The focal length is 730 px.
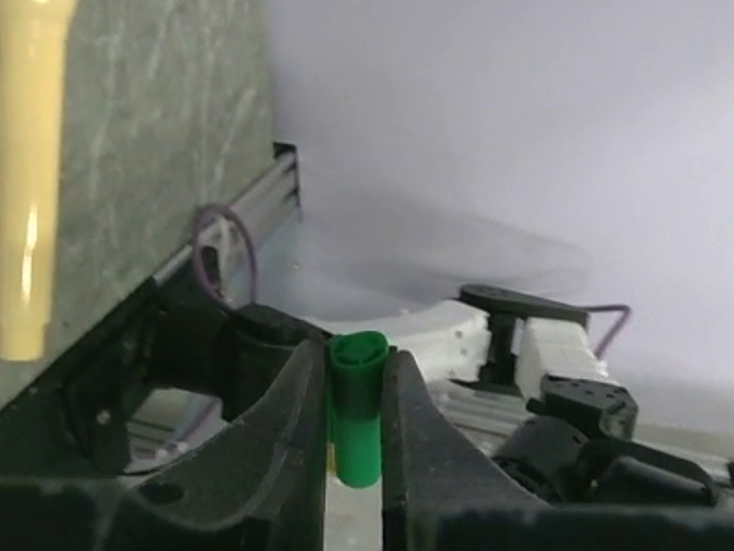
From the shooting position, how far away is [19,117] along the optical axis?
1.185 feet

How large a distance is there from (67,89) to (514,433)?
32.9 centimetres

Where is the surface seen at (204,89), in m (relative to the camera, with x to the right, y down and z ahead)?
(-0.129, -0.148, 0.581)

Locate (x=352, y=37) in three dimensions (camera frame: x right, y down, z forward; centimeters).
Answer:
(-1.4, -22.5, 68.7)

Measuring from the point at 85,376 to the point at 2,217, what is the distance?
0.14m

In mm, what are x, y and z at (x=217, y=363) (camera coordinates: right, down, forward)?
(-106, 63, 519)

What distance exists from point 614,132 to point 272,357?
0.39 meters

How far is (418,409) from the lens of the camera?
0.344 ft

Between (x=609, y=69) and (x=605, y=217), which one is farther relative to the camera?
(x=605, y=217)

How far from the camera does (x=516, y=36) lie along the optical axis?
0.65 metres

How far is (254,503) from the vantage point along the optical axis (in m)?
0.07

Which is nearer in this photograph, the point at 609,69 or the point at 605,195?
the point at 609,69

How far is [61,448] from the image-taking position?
1.567 feet

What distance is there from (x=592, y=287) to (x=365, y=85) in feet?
1.06

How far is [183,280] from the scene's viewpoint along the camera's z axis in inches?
23.09

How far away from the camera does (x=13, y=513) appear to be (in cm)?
3.4

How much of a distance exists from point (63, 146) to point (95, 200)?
4.7 cm

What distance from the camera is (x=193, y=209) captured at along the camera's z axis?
1.956 ft

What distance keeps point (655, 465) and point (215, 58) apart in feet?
1.46

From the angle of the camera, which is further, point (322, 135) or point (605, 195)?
point (322, 135)

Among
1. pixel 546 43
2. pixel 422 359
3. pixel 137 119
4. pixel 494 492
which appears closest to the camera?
pixel 494 492

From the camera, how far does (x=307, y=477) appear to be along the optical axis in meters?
0.08

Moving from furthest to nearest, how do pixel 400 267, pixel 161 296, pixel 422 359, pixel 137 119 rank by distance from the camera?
pixel 400 267
pixel 422 359
pixel 161 296
pixel 137 119
